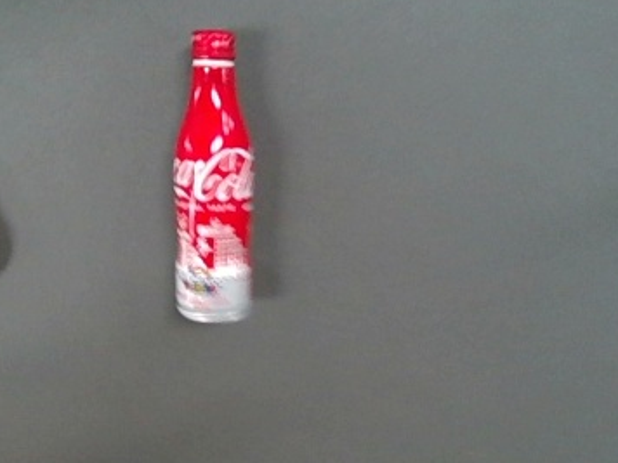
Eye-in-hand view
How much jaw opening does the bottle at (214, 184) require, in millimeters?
51mm
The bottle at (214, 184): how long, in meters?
0.182m
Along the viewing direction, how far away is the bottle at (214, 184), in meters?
0.411m
